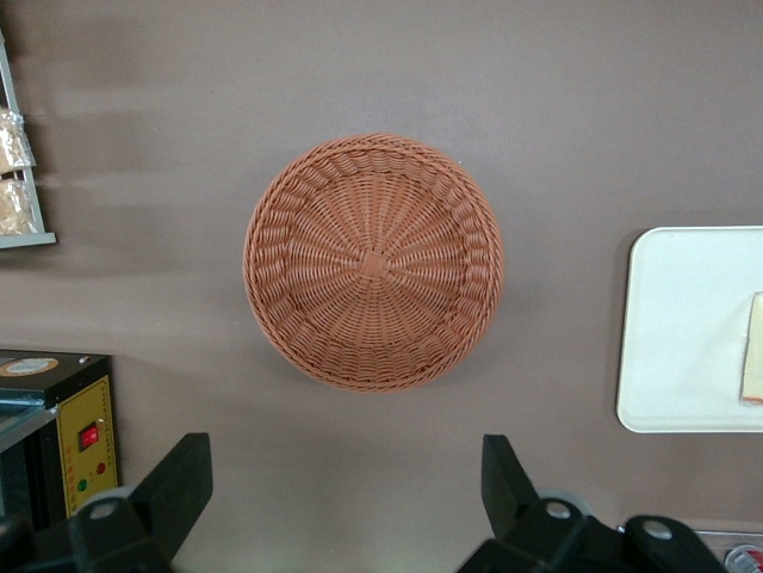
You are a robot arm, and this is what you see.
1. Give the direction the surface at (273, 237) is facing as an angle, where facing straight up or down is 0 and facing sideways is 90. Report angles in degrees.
Approximately 56°.
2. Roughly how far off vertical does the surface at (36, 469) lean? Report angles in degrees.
Approximately 50°.
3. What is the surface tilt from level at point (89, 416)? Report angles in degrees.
Approximately 87°.
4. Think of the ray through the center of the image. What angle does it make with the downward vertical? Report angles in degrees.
Approximately 10°.
